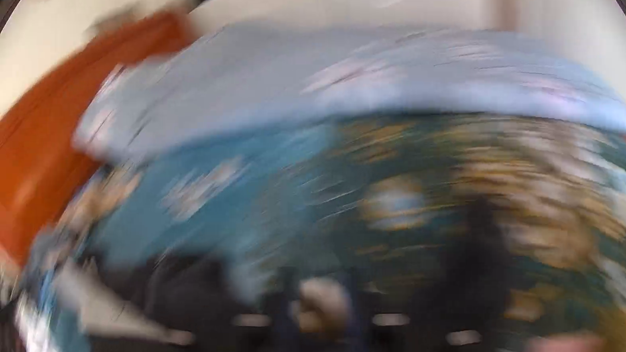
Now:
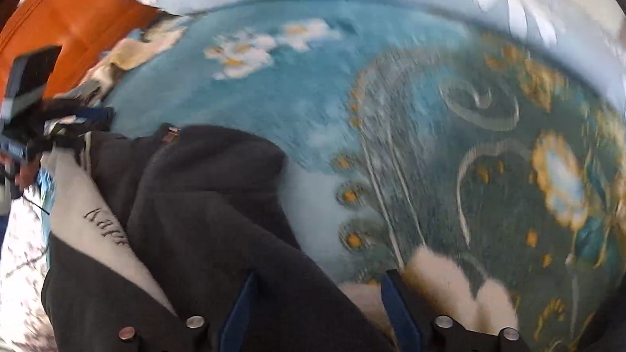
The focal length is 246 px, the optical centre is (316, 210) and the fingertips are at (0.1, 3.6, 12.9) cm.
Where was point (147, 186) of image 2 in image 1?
[158, 290]
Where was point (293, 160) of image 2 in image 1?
[232, 259]
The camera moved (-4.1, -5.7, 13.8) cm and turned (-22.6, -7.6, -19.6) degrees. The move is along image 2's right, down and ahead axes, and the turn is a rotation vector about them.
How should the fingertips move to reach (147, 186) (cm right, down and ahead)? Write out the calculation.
Match in image 1: (158, 290)
Lens distortion: too large to triangulate
Estimated depth ≈ 14.5 cm
Right of the camera ≈ -12.1 cm
Down from the camera ≈ -1.8 cm
Offset = (right, down, depth) - fingertips = (-12.1, -1.8, 14.5) - (0.1, 3.6, 12.9) = (-12.2, -5.4, 1.6) cm
Between the fingers? no
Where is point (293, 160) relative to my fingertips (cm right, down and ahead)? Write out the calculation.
Match in image 1: (232, 259)
Lens distortion: too large to triangulate
Estimated depth ≈ 17.4 cm
Right of the camera = (x - centre x) · depth / focal length = (293 - 316) · 17.4 / 246 = -1.6 cm
Down from the camera = (y - centre y) · depth / focal length = (160 - 210) · 17.4 / 246 = -3.5 cm
Offset = (right, down, depth) - fingertips = (-1.6, -3.5, 17.4) - (0.1, 3.6, 12.9) = (-1.7, -7.1, 4.5) cm
Between the fingers? no
